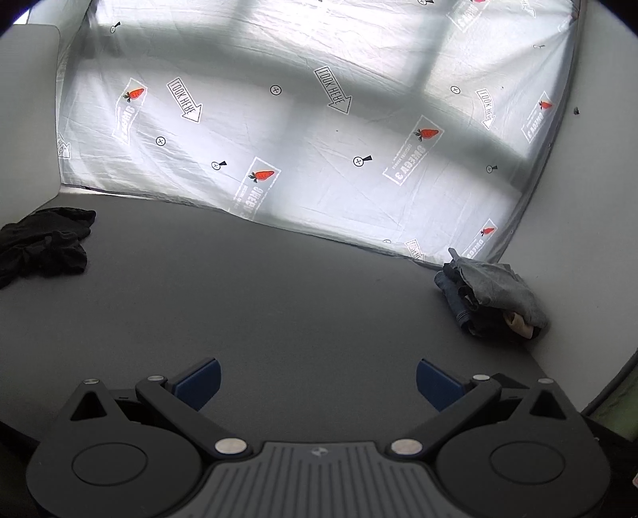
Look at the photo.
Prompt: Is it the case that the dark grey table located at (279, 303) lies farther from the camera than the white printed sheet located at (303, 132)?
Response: No.

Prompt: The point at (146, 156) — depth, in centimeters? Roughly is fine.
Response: 74 cm.

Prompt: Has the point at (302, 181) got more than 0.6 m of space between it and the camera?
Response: Yes.

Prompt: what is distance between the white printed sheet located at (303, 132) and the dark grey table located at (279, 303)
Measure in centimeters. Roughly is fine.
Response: 48 cm.

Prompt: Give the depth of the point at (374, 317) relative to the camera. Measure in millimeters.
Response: 698 mm.

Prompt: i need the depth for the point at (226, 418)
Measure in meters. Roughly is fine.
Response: 0.37 m.

